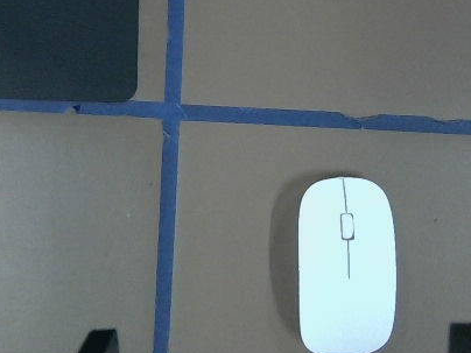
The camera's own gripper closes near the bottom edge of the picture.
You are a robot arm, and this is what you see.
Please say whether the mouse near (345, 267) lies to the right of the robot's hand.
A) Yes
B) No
A) Yes
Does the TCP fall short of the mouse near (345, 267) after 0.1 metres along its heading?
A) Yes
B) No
A) Yes
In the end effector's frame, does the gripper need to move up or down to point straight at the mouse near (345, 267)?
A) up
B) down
B) down
